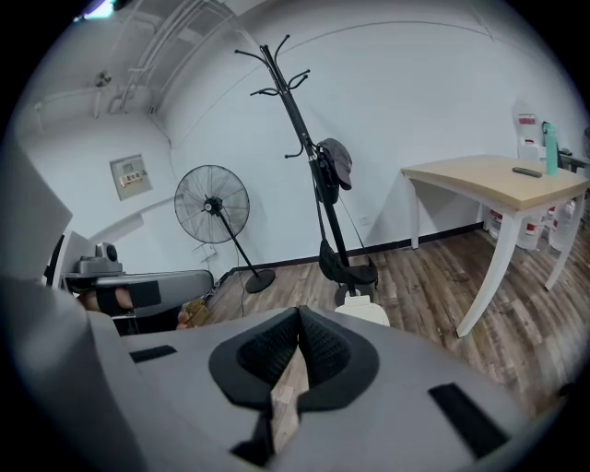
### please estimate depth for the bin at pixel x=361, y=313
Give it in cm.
Around 47.1 cm.

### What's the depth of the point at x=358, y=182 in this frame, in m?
Around 1.135 m.

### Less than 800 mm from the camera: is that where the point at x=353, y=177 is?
No.

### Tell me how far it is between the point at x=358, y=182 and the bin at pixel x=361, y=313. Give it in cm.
Around 106.1 cm.

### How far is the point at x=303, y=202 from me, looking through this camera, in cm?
Around 137.6 cm.

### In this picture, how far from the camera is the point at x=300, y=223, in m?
Around 1.495 m.

